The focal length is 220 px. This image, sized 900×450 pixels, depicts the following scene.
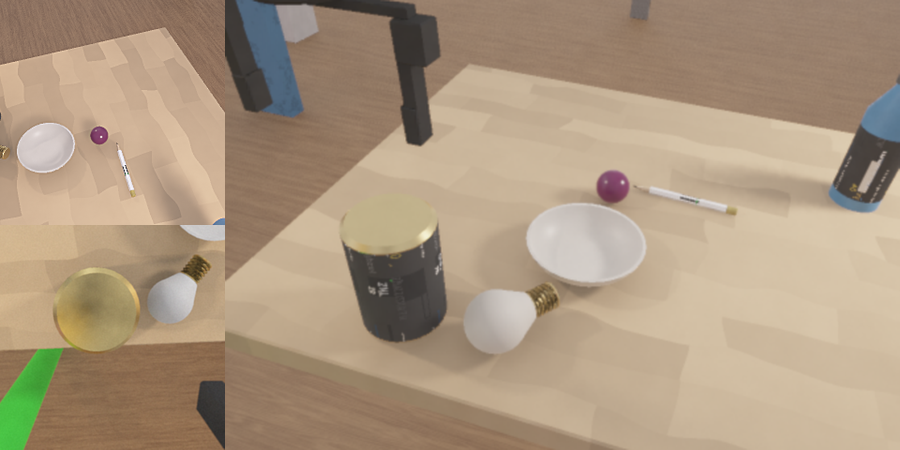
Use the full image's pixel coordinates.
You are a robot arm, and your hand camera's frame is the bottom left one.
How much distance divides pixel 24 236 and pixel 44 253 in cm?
2.9

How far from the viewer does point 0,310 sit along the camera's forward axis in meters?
0.282

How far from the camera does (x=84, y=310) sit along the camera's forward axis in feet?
0.595

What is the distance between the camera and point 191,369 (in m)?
1.123

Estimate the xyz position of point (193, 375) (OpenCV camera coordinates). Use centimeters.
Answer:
(40.5, 19.0, 113.3)

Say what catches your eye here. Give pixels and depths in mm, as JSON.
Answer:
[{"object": "can", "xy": [96, 310], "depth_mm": 182}, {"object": "bulb", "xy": [177, 292], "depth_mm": 244}]

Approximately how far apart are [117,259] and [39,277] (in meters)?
0.100

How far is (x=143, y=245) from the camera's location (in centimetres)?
27.5

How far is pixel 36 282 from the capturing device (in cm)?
27.6

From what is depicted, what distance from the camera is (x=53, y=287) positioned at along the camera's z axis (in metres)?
0.280

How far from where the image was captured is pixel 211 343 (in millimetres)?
1090

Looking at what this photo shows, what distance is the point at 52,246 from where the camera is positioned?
26.6 cm

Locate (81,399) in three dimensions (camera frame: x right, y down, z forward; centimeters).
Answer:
(-15.9, 31.4, 112.0)

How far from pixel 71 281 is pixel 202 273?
6.18 inches
